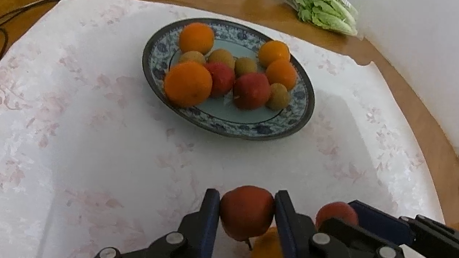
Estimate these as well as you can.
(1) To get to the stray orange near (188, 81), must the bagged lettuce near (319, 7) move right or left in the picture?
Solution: left
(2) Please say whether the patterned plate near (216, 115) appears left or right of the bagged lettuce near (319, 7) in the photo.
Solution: left
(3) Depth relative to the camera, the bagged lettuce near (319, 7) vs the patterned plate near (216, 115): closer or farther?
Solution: farther
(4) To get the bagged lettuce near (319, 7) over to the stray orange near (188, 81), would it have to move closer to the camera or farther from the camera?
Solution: closer
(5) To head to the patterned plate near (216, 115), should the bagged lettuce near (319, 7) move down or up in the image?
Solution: down
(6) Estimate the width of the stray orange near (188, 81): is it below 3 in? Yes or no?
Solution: yes
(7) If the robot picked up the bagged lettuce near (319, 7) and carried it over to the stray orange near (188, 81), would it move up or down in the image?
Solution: down
